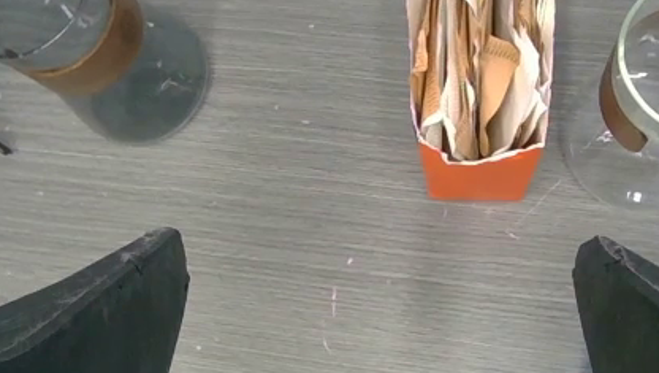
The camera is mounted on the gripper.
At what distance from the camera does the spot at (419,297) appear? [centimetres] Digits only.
39.5
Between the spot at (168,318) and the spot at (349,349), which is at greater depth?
spot at (349,349)
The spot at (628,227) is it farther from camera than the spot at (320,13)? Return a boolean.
false
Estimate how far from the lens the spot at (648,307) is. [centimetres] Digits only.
10.4
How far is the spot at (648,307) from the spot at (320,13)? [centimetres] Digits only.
36.9
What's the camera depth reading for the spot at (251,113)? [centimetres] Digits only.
44.1
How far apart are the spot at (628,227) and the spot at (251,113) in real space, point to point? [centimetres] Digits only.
23.9
